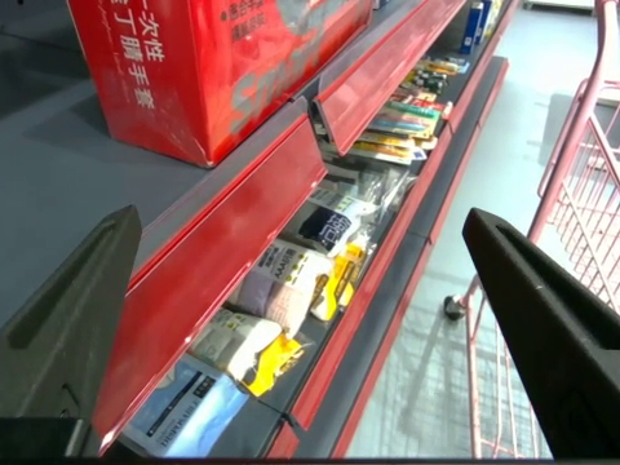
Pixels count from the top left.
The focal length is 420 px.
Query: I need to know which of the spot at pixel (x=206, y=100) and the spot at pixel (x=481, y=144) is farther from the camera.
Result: the spot at pixel (x=481, y=144)
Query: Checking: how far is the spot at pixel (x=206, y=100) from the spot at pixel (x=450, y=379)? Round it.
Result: 46 inches
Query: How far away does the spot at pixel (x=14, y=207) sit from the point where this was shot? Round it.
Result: 7 inches
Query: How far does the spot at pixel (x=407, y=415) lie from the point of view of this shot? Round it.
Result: 43 inches
